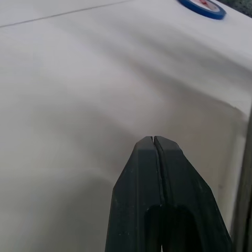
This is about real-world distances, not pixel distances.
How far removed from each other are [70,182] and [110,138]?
38mm

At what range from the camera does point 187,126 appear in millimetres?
157

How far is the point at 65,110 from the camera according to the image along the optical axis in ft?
0.444

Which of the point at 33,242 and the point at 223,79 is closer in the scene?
the point at 33,242

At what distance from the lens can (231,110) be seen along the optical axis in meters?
0.191

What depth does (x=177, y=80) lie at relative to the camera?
0.651 feet

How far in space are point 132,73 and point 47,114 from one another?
8.7 centimetres

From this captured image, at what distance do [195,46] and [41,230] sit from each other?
0.894 feet

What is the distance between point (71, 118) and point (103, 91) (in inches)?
1.52

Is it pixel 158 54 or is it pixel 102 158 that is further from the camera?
pixel 158 54

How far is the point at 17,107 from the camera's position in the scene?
0.413 ft

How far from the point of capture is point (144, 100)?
0.164 meters

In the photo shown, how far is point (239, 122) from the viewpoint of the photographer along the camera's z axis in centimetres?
18.0

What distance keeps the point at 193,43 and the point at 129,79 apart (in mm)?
155

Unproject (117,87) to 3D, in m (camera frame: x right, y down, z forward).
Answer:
(-0.007, -0.031, 0.166)

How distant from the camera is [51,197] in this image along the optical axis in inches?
3.82

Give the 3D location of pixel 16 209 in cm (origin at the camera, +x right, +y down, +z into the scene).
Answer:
(-4.8, 3.6, 9.0)

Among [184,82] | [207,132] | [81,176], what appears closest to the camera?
[81,176]

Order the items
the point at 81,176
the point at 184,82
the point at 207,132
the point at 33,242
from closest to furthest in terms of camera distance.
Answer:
the point at 33,242 → the point at 81,176 → the point at 207,132 → the point at 184,82

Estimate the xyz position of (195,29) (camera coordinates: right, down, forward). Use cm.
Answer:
(11.2, -15.7, 33.1)

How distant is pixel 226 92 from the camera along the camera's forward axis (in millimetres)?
212

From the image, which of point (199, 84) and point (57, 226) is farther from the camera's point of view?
point (199, 84)

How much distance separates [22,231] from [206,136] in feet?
0.426
